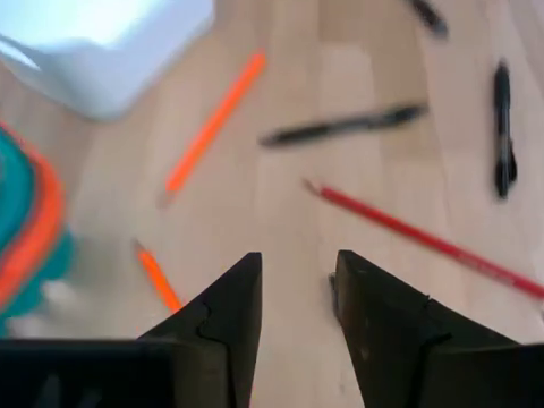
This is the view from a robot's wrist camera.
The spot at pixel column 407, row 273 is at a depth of 24.4 cm.
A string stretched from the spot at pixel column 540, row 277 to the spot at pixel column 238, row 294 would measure 24.6 cm.
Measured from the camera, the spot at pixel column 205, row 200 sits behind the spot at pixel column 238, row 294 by 19.7 cm.
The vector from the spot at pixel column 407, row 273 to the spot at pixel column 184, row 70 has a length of 25.8 cm.
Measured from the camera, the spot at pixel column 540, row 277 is 24.1 cm away.
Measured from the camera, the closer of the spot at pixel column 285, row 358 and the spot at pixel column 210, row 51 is the spot at pixel column 285, row 358.
